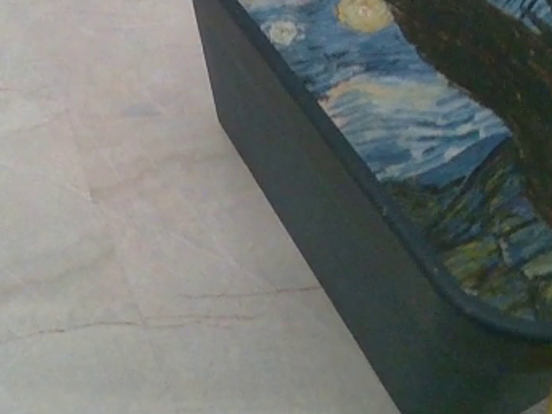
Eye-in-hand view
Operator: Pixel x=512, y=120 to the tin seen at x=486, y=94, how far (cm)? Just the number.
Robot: 0.7
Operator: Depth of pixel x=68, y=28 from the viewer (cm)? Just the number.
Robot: 23.4
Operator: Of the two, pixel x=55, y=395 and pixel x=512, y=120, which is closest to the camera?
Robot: pixel x=512, y=120
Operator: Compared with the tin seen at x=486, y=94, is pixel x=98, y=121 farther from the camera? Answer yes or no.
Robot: yes
